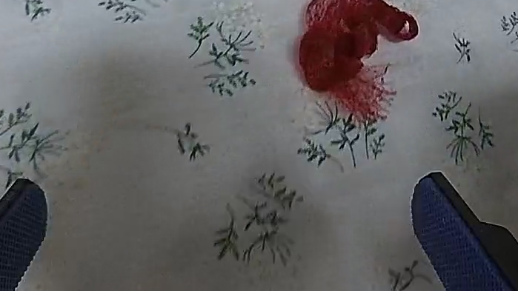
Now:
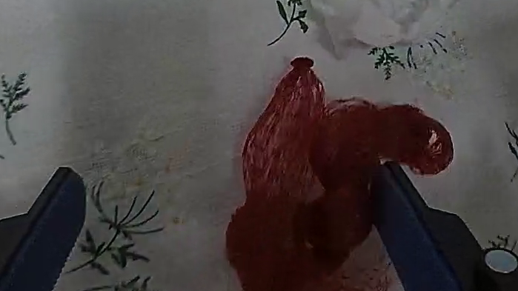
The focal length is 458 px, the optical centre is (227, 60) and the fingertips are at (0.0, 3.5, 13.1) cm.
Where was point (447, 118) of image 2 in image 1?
[416, 22]
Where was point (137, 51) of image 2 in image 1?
out of view
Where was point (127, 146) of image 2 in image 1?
[237, 7]
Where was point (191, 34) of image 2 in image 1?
out of view
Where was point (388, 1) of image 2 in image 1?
out of view
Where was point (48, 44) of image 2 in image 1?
out of view
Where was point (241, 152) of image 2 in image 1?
[303, 15]
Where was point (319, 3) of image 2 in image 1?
out of view
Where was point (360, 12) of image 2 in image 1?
out of view
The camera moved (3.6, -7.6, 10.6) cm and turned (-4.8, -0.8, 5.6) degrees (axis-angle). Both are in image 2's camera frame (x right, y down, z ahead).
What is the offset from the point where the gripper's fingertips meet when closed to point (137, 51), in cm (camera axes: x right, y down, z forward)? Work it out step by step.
Same point in image 1: out of view, so can't triangulate
Depth: about 15.1 cm
Right of the camera = (x - centre x) * depth / focal length = (137 - 227) * 15.1 / 458 = -3.0 cm
Down from the camera = (y - centre y) * depth / focal length = (51 - 60) * 15.1 / 458 = -0.3 cm
From the fingertips = (right, down, depth) - fingertips = (-3.0, -0.3, 15.1) - (0.0, 3.5, 13.1) = (-3.0, -3.8, 2.0) cm
Would the fingertips close on that exact spot? no
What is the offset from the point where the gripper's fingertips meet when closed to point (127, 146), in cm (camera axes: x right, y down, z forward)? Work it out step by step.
Same point in image 1: (237, 7)
Lens distortion: small
Without the rotation = (237, 7) rotated by (4.8, 0.8, -5.6) degrees = (236, -33)
Disparity in y = -33 - 146 = -179 px
Pixels from centre = -33 - 60 = -93 px
Depth = (focal length * move down - pixels from centre * move ahead) / disparity = (458 * (-7.6) - (-93) * 10.6) / (-179) = (-3480.8 - (-985.8)) / (-179) = -2495 / (-179) = 13.9 cm
Right of the camera = (x - centre x) * depth / focal length = (127 - 227) * 13.9 / 458 = -3.0 cm
Down from the camera = (y - centre y) * depth / focal length = (146 - 60) * 13.9 / 458 = 2.6 cm
From the fingertips = (right, down, depth) - fingertips = (-3.0, 2.6, 13.9) - (0.0, 3.5, 13.1) = (-3.0, -0.9, 0.8) cm
Would the fingertips close on that exact spot? maybe
